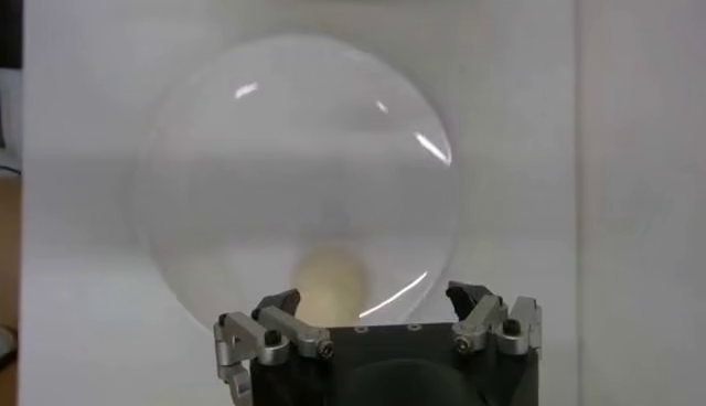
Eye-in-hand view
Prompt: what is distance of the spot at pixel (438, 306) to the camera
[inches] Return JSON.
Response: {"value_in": 15.9}

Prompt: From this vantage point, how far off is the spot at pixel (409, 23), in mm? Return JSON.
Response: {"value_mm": 409}

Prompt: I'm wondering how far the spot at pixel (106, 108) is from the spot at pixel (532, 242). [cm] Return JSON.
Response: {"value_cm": 47.8}

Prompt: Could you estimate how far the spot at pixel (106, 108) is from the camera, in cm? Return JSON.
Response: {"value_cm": 33.9}

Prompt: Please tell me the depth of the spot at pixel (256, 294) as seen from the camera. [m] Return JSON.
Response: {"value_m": 0.366}

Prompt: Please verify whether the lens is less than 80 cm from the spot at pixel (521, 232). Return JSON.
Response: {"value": true}

